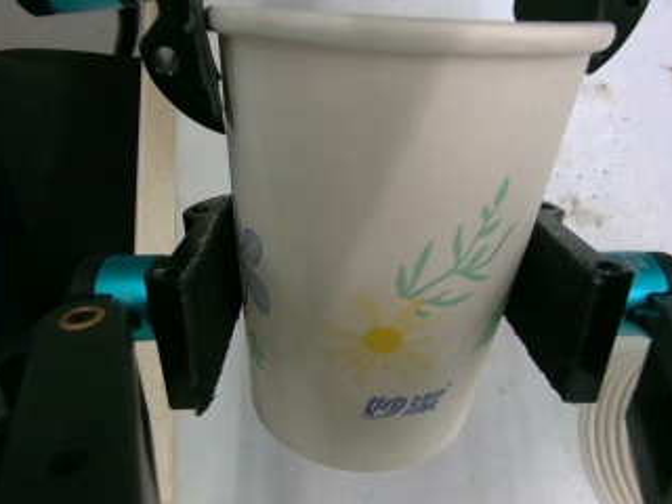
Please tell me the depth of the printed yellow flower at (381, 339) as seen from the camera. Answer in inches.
About 3.0 in.

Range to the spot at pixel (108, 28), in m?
About 0.959 m.

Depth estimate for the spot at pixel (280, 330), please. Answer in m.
About 0.083 m.

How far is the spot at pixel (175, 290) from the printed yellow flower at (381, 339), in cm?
About 3.4 cm.

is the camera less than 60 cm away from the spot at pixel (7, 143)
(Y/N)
Y.

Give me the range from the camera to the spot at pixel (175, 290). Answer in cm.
About 6.7 cm.

